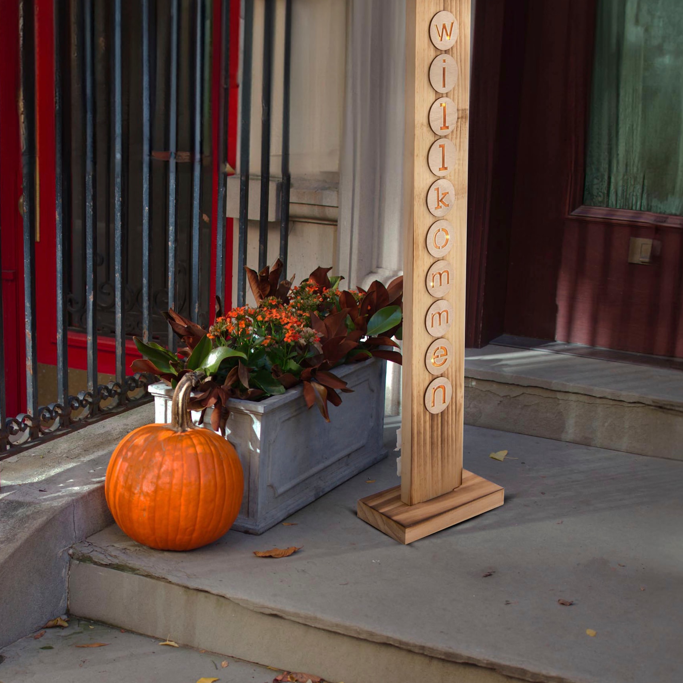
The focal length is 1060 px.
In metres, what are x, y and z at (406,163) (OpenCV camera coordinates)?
(0.19, -0.52, 3.09)

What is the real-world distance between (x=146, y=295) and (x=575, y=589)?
1.79 m

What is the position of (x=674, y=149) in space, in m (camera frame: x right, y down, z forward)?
(1.35, -0.78, 4.21)

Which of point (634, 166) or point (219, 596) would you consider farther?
point (634, 166)

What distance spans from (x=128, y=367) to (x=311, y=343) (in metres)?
1.87

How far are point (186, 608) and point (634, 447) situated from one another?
6.17ft

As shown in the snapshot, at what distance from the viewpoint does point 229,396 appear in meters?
3.30

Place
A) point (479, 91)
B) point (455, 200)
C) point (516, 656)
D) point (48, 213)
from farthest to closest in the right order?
point (48, 213)
point (479, 91)
point (455, 200)
point (516, 656)

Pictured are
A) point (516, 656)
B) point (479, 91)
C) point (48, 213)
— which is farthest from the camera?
point (48, 213)

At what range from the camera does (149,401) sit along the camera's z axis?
4071 mm

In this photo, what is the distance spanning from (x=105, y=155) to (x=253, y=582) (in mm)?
2711

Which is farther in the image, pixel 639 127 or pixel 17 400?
pixel 17 400

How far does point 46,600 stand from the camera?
3.18 meters

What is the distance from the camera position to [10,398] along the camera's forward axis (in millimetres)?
5383

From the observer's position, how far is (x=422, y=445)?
10.9ft

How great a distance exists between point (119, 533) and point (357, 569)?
79cm

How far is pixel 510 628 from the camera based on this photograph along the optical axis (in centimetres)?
284

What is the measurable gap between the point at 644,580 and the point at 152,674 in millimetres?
1434

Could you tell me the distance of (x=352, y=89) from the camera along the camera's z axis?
4188mm

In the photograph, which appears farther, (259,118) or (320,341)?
(259,118)

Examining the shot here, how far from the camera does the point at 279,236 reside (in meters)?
4.56

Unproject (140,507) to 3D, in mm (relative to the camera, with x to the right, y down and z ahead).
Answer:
(-586, 484, 3122)

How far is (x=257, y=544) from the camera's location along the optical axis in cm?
330
